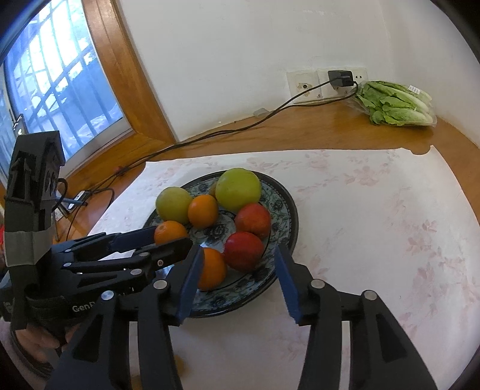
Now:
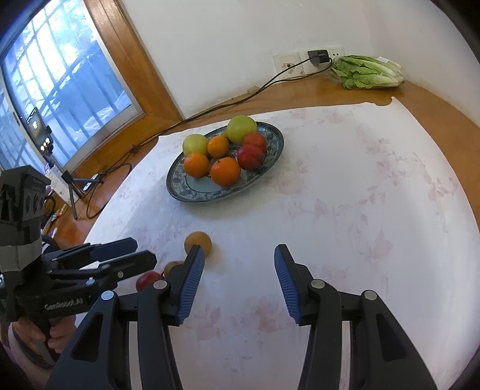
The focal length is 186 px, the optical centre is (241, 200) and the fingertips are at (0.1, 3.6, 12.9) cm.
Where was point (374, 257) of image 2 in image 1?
out of view
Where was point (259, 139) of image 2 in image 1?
[261, 218]
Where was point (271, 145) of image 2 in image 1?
[279, 221]
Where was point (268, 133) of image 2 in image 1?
[276, 198]
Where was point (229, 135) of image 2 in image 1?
[220, 199]
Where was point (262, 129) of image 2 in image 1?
[268, 187]
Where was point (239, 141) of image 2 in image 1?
[233, 210]
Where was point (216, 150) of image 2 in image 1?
[199, 219]
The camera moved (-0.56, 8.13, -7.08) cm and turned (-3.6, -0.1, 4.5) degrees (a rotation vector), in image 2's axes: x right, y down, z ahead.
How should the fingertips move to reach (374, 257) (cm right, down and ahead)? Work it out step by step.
Match in image 1: out of view, so can't triangulate
Estimated depth: about 11.3 cm
Right of the camera: about 10.5 cm
Down from the camera: about 4.4 cm
From the fingertips = (right, down, depth) - fingertips = (10.5, 4.4, 11.3) - (0.1, 3.6, 12.9) = (10.4, 0.8, -1.6) cm
Between the fingers? no
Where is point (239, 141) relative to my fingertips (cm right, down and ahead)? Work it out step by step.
Match in image 1: (233, 210)
Lens distortion: small
Without the rotation = (233, 210) rotated by (3.6, 0.1, -4.5) degrees = (234, 199)
Shift in y = 199 - 141 = 58 px
Pixels from centre = 199 - 200 = -1 px
Depth = (focal length * move down - pixels from centre * move ahead) / shift = (186 * 8.13 - (-1) * (-7.08)) / 58 = (1512.18 - 7.08) / 58 = 1505.1 / 58 = 25.9 cm
Right of the camera: about -0.3 cm
Down from the camera: about -8.6 cm
From the fingertips = (right, down, depth) - fingertips = (-0.3, -8.6, 25.9) - (0.1, 3.6, 12.9) = (-0.4, -12.2, 13.0) cm
Between the fingers? no
